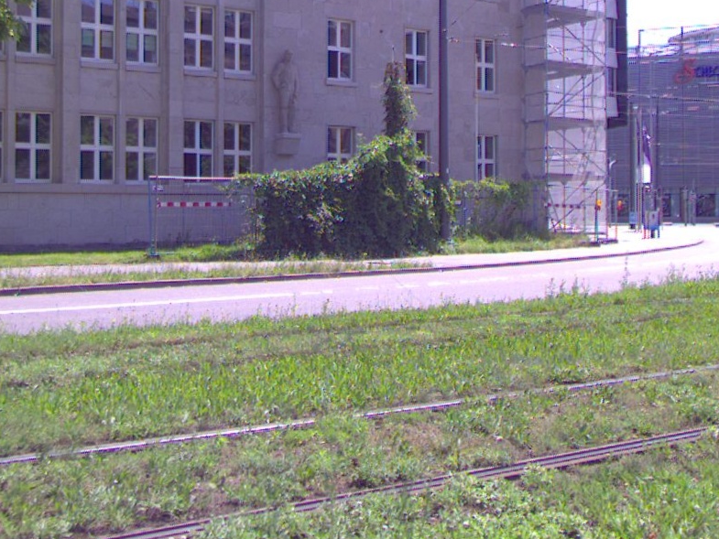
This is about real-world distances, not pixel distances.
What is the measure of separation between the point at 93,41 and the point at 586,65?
1876 centimetres

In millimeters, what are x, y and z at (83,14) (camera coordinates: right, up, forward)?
(-8156, 7252, 25576)

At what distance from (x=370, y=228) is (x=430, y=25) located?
1105 centimetres

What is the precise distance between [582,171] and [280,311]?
2661 cm

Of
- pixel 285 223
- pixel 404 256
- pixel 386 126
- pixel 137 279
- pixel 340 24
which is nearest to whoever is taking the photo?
pixel 137 279

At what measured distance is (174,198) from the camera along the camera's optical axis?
2712 centimetres

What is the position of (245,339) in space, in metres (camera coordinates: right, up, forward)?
(-1.05, -0.62, 8.30)

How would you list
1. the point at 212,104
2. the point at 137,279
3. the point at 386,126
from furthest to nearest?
the point at 212,104, the point at 386,126, the point at 137,279

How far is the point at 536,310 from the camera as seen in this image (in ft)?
35.6

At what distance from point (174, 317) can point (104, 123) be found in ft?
77.6

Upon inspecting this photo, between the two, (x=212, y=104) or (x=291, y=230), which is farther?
(x=212, y=104)

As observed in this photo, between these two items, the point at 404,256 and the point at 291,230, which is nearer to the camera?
the point at 404,256

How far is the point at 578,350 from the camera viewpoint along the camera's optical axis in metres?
7.94

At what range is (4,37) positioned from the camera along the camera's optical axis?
79.0 feet

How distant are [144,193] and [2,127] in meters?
5.93

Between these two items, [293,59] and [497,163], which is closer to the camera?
[293,59]

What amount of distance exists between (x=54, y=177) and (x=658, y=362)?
68.2 ft

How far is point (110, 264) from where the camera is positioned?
16.0 meters

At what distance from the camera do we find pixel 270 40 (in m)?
28.8

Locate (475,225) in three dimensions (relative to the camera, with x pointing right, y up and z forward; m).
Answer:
(3.57, 1.35, 28.54)

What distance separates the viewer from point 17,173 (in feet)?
79.7

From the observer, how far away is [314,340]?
7792 millimetres

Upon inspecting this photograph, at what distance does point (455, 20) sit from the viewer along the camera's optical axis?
108 feet
